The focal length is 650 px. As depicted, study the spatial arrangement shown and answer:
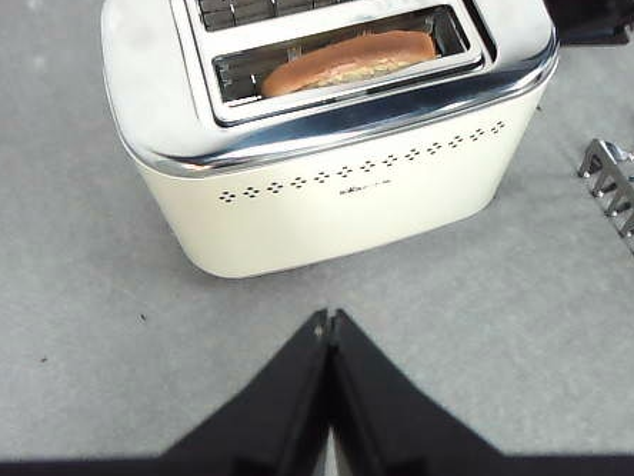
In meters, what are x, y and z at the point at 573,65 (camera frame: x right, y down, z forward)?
(0.225, -0.152, 0.559)

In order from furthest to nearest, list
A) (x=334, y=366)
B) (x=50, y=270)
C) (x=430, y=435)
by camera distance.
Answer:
(x=50, y=270), (x=334, y=366), (x=430, y=435)

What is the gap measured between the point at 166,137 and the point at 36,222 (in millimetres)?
239

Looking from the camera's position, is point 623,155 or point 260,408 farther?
point 623,155

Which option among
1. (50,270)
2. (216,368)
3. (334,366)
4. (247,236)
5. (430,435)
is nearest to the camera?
(430,435)

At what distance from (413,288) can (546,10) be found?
8.47 inches

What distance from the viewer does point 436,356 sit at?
462mm

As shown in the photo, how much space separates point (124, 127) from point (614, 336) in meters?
0.360

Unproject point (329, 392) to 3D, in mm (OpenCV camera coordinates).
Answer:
(2, 26, 113)

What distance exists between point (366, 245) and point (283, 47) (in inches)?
6.53

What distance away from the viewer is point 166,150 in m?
0.322

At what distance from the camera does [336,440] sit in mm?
118

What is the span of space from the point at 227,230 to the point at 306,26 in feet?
0.419

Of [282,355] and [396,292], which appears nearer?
[282,355]

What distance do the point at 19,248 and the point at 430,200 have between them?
0.314 meters

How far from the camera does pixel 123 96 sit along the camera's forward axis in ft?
1.094

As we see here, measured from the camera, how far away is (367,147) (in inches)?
13.33

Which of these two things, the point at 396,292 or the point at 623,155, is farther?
the point at 623,155

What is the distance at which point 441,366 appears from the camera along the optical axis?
18.07 inches

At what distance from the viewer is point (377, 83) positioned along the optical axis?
33.5cm

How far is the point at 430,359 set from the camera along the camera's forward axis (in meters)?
0.461

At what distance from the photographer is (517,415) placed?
445mm

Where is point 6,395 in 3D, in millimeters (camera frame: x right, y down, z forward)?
(-213, 108, 460)
